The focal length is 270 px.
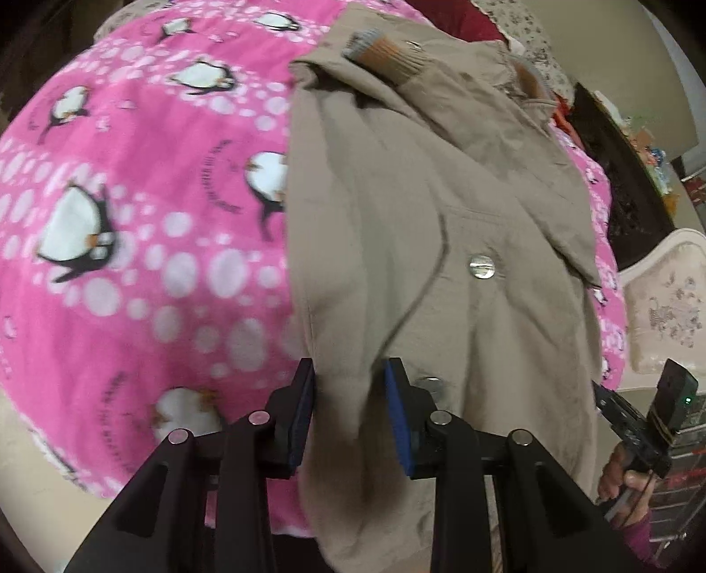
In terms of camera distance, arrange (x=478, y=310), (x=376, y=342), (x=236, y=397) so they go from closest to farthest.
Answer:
(x=236, y=397), (x=376, y=342), (x=478, y=310)

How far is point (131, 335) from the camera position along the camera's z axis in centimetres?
8.4

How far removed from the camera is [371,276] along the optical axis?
0.13 meters

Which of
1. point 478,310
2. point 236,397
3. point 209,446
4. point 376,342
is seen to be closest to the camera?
point 209,446

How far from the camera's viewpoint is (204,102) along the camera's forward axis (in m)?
0.13

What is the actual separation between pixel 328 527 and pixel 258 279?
0.414 feet

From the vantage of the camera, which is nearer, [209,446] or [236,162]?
[209,446]

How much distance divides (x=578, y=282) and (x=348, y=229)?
0.30 meters

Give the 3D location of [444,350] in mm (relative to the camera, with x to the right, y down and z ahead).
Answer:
(47, 33, 133)

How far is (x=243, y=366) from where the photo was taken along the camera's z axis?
108 millimetres

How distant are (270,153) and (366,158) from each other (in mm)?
59

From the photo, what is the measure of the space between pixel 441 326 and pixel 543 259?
0.09 m

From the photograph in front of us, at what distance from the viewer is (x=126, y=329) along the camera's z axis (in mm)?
84

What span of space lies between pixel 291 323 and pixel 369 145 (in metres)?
0.12

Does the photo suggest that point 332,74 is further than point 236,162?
Yes

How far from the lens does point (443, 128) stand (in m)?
0.17

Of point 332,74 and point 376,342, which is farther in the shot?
point 332,74

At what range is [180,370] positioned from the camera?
3.64 inches

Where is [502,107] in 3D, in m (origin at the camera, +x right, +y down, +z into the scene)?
(0.154, -0.187, 0.206)

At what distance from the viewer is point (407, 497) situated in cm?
10.1

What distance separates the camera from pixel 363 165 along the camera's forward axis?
0.15 m

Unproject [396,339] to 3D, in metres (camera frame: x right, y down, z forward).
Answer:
(0.021, 0.025, 0.128)

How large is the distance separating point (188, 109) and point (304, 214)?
0.362 feet
